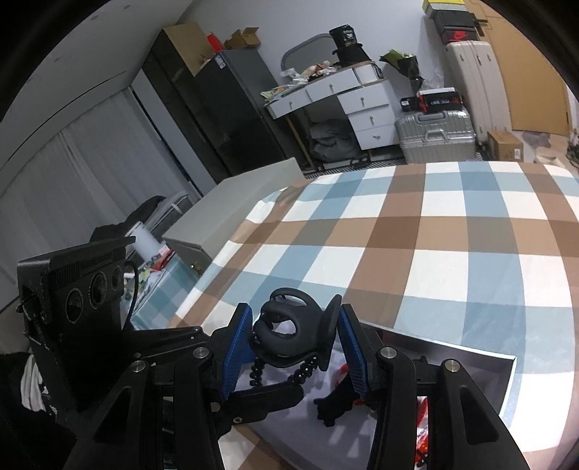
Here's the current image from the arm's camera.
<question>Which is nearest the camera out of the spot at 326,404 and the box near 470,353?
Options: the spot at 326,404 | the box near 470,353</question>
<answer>the box near 470,353</answer>
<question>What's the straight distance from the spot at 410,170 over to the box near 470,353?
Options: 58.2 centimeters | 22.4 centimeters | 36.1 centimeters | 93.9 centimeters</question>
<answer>36.1 centimeters</answer>
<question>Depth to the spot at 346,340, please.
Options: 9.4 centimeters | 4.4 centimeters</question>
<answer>9.4 centimeters</answer>
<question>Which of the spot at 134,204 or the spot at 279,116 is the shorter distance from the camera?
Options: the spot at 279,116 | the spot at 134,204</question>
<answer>the spot at 279,116</answer>
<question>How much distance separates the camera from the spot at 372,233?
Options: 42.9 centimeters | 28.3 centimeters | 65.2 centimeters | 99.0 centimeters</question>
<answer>28.3 centimeters</answer>
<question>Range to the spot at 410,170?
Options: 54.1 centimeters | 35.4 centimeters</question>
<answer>35.4 centimeters</answer>
